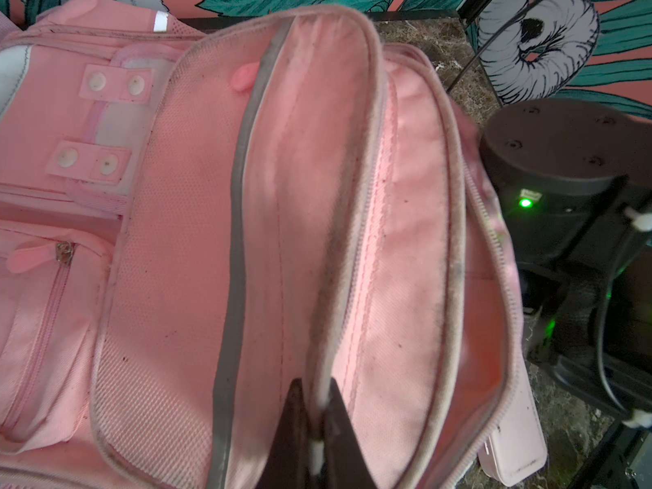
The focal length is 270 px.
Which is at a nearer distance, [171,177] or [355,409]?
[355,409]

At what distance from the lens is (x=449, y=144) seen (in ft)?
0.375

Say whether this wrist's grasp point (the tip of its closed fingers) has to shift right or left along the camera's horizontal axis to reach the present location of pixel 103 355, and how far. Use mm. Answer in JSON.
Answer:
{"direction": "left", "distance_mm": 112}

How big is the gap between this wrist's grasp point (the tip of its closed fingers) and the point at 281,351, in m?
0.020

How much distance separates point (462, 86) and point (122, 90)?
532mm

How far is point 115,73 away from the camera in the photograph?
227 millimetres

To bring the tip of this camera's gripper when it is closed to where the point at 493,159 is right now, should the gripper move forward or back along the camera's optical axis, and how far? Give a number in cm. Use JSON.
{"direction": "forward", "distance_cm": 2.3}

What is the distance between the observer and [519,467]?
34.4 centimetres

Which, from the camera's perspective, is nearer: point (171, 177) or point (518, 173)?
point (518, 173)

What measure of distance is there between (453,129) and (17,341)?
26.6cm

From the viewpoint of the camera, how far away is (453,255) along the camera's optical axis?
10.8cm

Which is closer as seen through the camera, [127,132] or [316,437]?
[316,437]

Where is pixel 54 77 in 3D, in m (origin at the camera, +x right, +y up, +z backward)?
(-0.240, 0.138, -0.226)

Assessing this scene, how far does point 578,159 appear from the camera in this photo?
121mm

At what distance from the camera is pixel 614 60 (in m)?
0.459

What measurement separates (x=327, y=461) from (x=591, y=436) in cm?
59.8

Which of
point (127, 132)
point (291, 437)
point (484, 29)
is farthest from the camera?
point (484, 29)

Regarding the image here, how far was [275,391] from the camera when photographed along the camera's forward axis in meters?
0.108

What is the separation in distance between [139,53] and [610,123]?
1.089ft

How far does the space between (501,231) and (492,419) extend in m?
0.076

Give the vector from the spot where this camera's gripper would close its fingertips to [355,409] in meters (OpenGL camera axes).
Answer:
(0.016, -0.010, -0.011)

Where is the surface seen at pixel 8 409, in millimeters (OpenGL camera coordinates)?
(-182, -89, -151)

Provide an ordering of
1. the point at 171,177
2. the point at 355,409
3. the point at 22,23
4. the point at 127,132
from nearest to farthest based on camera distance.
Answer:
the point at 355,409, the point at 171,177, the point at 127,132, the point at 22,23

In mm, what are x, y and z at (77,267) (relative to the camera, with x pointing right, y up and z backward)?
(-163, -14, -172)

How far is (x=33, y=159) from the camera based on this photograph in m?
0.209

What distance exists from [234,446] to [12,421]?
0.478ft

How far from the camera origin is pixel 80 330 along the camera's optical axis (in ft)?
0.535
